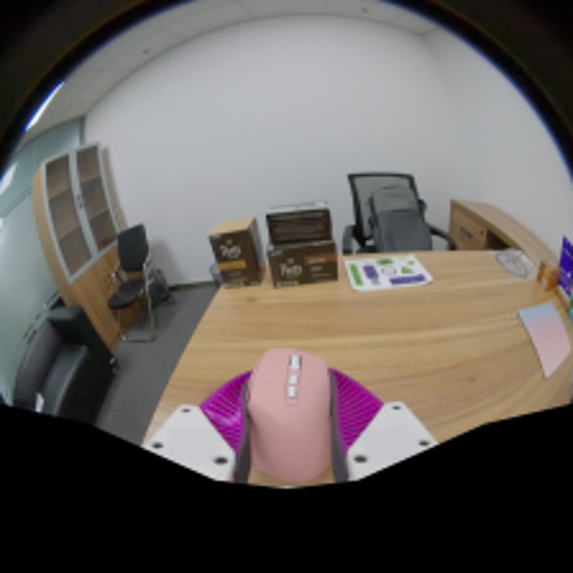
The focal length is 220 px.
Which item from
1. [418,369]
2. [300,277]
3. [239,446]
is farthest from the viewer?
[300,277]

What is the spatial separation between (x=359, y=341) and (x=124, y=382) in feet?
5.64

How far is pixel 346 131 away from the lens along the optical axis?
128.2cm

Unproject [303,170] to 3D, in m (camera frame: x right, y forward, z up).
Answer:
(0.119, 1.491, 0.851)

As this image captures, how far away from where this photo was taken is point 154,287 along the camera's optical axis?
6.796 feet

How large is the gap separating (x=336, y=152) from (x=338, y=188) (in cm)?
28.0

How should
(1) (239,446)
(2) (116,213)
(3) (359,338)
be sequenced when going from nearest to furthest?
(1) (239,446) < (3) (359,338) < (2) (116,213)

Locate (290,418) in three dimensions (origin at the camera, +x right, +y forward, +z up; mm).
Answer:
(2, 100, -68)

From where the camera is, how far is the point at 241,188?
161.0cm

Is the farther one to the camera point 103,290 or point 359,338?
point 103,290

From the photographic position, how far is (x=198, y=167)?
152.6cm

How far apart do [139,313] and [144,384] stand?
1036mm

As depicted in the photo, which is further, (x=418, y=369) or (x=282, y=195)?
(x=282, y=195)

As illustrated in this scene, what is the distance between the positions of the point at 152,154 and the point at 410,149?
7.037 ft

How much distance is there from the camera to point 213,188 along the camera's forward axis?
162.1 cm

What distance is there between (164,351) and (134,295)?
526 millimetres

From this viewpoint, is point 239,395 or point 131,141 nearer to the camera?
point 239,395

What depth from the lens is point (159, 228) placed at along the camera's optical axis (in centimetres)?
185.1

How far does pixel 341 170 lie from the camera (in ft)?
4.77

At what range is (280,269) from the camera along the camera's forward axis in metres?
0.50

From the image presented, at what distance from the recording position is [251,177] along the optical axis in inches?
61.37

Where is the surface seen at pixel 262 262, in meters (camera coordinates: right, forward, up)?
(-0.064, 0.575, 0.061)

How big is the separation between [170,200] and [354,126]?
64.34 inches
